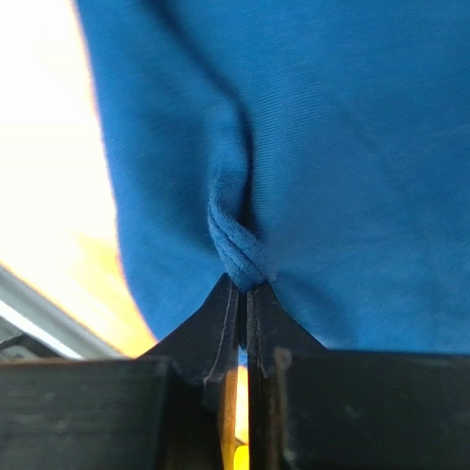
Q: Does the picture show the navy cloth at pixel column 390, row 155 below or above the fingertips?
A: The navy cloth at pixel column 390, row 155 appears above the fingertips in the picture.
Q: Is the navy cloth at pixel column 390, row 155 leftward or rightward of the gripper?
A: That's right.
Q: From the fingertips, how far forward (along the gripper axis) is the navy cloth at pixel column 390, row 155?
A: About 2.2 centimeters.
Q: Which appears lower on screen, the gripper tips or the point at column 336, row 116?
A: In the picture, the gripper tips appear lower than the point at column 336, row 116.
